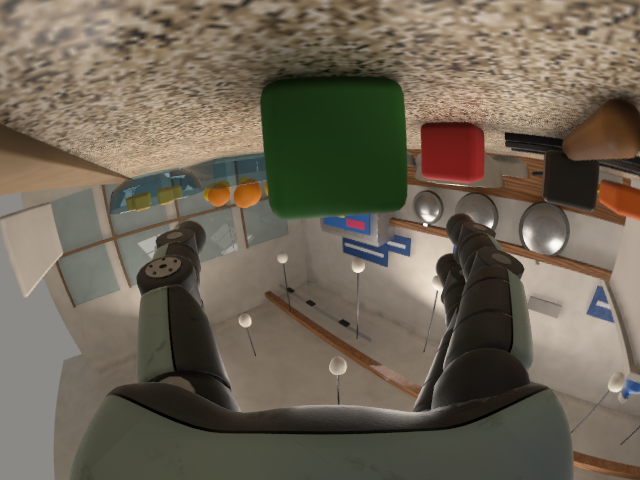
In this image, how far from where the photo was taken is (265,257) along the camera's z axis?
5.051 meters

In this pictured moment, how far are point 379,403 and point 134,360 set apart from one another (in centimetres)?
435.0

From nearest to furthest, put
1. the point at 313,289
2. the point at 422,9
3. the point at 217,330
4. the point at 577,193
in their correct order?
the point at 422,9 < the point at 577,193 < the point at 217,330 < the point at 313,289

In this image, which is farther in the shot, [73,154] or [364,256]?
[364,256]

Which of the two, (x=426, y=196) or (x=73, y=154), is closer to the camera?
(x=73, y=154)

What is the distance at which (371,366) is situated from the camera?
308.8cm

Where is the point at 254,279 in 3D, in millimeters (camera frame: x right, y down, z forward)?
(-1379, 831, 4976)

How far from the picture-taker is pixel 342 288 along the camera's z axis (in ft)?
17.026

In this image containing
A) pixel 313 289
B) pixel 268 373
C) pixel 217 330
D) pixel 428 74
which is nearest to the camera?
pixel 428 74

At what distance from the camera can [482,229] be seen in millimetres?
115

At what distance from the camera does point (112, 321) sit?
3.060 meters

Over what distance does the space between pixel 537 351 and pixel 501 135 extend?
384.8 cm

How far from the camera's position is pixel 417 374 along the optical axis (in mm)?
3071

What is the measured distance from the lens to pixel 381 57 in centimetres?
6.3

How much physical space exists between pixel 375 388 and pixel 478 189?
2986 millimetres

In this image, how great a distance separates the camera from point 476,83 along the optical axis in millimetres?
75

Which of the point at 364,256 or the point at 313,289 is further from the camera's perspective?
the point at 313,289

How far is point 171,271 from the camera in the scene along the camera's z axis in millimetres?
85

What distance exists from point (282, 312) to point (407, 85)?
5130 mm

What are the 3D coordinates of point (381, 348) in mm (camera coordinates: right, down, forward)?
(1025, 1809, 3715)

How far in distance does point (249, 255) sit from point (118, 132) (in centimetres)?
487.8

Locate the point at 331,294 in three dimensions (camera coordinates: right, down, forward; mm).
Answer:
(261, 1239, 5459)

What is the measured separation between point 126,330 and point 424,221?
530.8 centimetres
